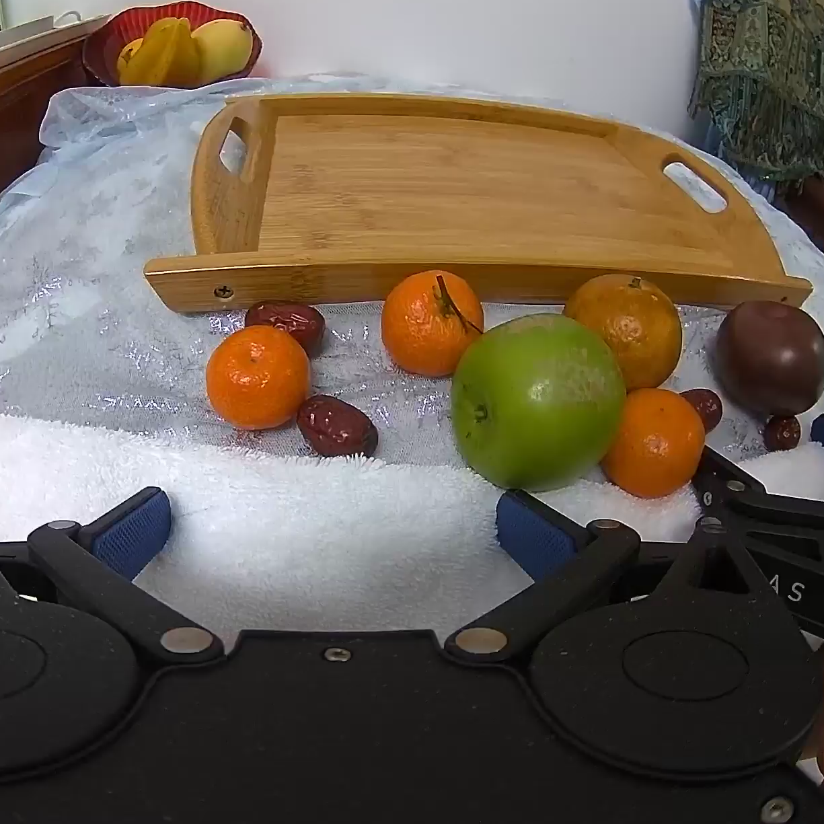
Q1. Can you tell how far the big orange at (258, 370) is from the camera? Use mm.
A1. 164 mm

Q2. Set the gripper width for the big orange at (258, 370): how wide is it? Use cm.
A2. 3.5 cm

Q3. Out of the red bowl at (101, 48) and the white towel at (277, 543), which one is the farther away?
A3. the red bowl

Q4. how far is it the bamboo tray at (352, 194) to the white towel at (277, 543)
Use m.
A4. 0.205 m

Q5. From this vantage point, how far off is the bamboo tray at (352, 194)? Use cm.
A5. 27.5 cm

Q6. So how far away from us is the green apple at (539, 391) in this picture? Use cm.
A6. 13.7 cm

